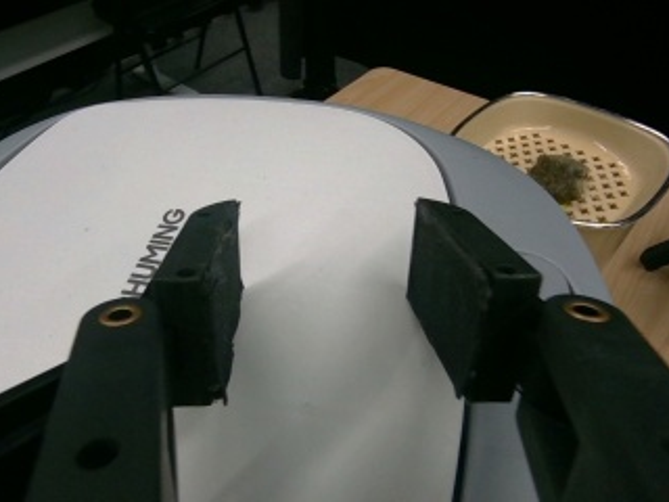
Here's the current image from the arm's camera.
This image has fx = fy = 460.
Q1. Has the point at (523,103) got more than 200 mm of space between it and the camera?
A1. Yes.

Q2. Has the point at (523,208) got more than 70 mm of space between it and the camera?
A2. Yes.

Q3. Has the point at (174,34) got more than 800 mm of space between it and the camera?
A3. Yes.

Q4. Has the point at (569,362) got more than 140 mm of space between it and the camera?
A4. No.

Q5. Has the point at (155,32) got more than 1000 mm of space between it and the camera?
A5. Yes.

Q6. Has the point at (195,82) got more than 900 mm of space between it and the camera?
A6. Yes.

